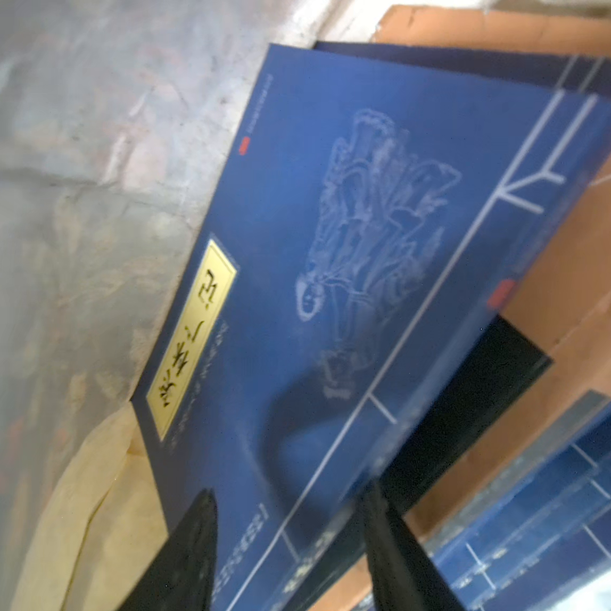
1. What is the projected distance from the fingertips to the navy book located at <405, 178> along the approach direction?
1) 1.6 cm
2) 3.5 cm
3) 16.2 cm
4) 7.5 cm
2
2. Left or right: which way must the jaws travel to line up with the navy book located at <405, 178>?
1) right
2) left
1
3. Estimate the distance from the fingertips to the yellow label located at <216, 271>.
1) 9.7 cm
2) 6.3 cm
1
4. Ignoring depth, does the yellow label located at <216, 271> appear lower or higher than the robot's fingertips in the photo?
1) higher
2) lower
1
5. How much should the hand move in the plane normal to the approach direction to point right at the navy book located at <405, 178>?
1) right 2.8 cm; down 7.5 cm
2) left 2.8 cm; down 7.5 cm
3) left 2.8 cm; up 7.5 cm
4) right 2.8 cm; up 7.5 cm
4
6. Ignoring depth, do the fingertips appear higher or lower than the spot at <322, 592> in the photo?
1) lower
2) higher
2
